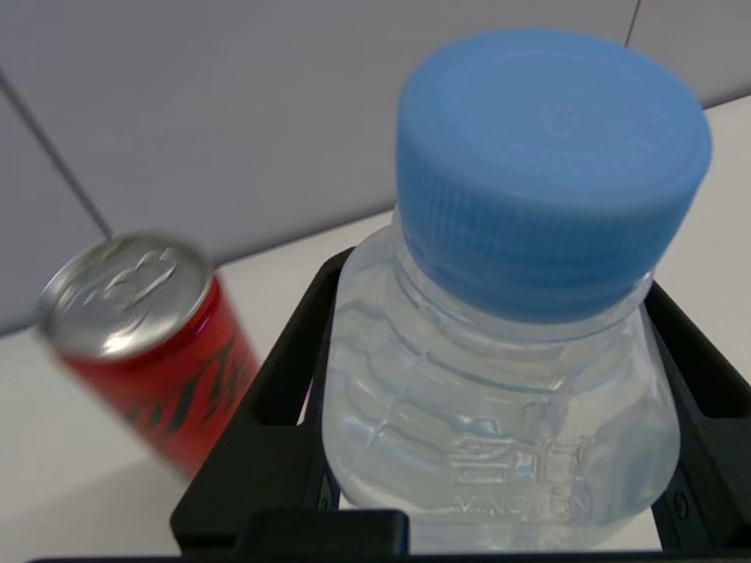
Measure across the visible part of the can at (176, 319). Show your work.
Real size ≈ 5.5 cm
Endpoints: (102, 398), (218, 276)
Size in pixels = √((218 - 102)² + (398 - 276)²) = 168 px
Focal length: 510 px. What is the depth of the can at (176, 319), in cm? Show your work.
Depth = focal length × real size / size in pixels = 510 × 5.5 / 168 = 16.7 cm
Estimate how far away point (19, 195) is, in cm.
27.8
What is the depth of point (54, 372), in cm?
31.6
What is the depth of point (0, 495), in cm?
26.8
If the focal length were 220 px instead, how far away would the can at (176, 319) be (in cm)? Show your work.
Depth = focal length × real size / size in pixels = 220 × 5.5 / 168 = 7.2 cm
